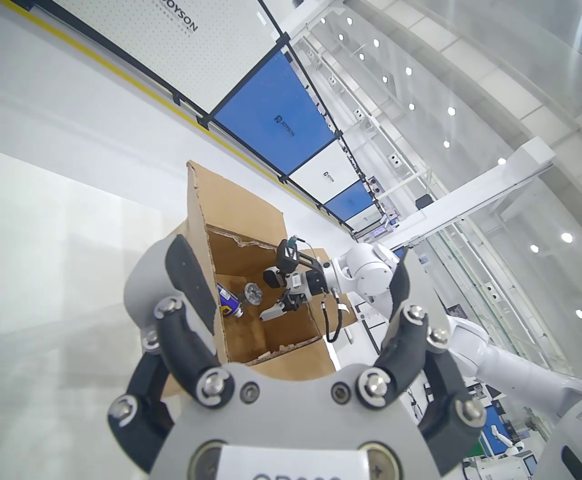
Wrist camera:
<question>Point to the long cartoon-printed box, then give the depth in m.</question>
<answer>Not in frame.</answer>
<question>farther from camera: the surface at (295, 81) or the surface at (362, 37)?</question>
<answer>The surface at (362, 37).</answer>
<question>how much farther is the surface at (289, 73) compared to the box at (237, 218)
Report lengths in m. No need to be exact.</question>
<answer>1.6 metres.</answer>
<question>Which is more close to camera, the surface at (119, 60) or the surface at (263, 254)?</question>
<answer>The surface at (263, 254).</answer>
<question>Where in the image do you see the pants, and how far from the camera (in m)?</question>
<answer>No pants visible.</answer>
